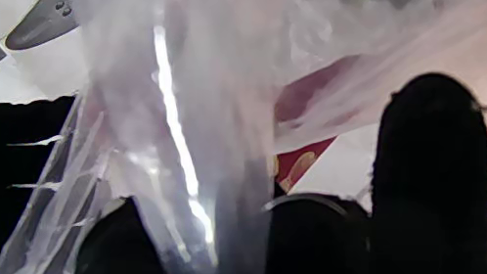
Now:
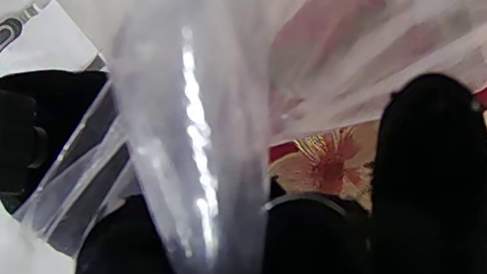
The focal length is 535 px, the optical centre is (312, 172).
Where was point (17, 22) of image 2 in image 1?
out of view
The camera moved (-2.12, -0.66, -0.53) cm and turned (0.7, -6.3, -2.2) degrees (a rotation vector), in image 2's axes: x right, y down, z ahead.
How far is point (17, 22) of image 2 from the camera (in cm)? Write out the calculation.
Same point in image 1: out of view, so can't triangulate
Depth by eye ≈ 63.9 cm
